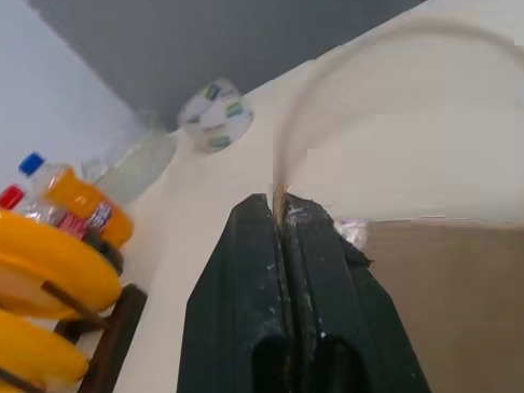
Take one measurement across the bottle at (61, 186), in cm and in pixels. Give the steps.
True size ≈ 15.8 cm
Edge pixels: (23, 161), (131, 232)
Size in pixels = √((131 - 23)² + (232 - 161)²) = 129 px
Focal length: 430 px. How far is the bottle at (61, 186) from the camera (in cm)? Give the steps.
Distance = focal length · true size / size in pixels = 430 · 15.8 / 129 = 52.7 cm
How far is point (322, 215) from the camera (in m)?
0.083
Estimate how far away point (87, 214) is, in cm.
50.8
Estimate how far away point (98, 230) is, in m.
0.518
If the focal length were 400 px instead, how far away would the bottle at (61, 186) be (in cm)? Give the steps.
Distance = focal length · true size / size in pixels = 400 · 15.8 / 129 = 49.0 cm
